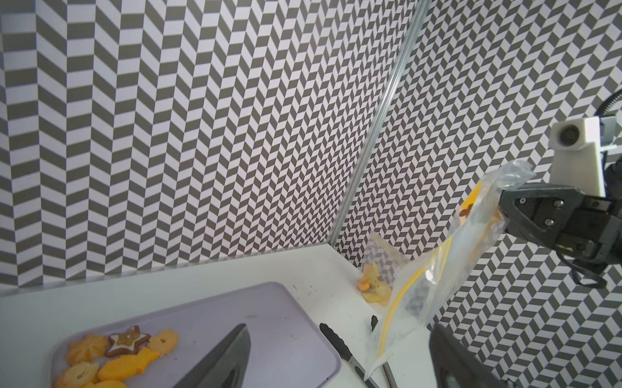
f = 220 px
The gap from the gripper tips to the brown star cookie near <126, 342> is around 41.9 centimetres.
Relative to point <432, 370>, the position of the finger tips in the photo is higher.
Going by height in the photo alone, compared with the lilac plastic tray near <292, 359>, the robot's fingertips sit higher.
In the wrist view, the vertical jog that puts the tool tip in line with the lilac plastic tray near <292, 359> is 35.8 centimetres down.
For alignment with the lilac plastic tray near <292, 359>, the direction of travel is left.
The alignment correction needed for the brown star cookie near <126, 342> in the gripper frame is 31.1 centimetres left and 23.9 centimetres down.
